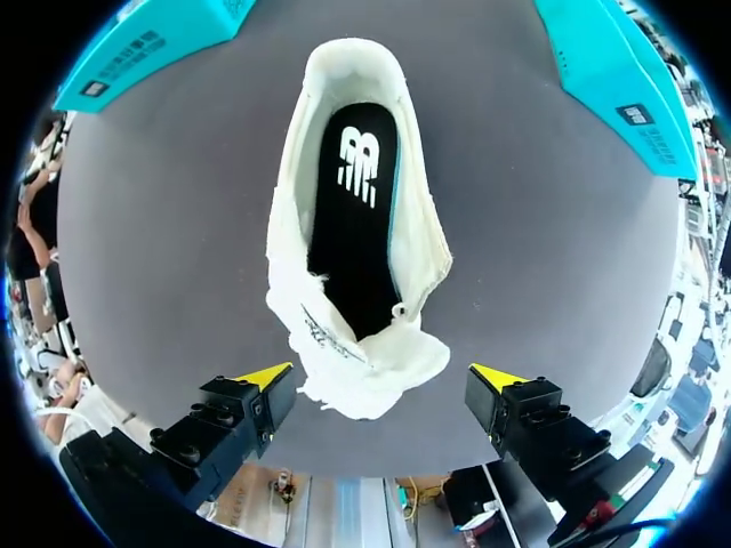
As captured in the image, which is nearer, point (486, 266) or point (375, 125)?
point (375, 125)

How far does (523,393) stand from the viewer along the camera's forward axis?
2.65 inches

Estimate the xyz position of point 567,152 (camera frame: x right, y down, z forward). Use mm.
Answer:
(225, -156, 195)

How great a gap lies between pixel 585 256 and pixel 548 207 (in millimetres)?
102

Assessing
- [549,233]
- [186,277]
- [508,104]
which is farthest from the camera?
[549,233]

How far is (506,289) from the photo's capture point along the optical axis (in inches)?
9.28

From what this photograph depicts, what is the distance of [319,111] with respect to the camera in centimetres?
11.5

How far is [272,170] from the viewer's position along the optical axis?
7.19 inches

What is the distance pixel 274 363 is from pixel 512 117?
372mm

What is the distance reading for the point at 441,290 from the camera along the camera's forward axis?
0.229 m

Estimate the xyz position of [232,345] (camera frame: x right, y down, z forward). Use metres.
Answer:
(-0.168, 0.073, 0.227)

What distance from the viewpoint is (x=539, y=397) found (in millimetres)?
62

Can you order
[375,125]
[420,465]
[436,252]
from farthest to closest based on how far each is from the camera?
[420,465] → [375,125] → [436,252]

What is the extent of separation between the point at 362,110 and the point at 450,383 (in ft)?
0.957

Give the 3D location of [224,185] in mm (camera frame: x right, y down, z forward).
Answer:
(-150, -91, 180)

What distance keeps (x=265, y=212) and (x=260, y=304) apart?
3.51 inches

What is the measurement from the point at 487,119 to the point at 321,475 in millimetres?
561

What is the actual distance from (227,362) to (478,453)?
16.89 inches

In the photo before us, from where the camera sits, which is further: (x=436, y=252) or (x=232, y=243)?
(x=232, y=243)

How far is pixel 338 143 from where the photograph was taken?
150mm

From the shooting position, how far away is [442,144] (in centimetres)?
18.9

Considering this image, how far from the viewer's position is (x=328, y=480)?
1.708 feet

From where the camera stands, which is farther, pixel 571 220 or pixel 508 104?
pixel 571 220
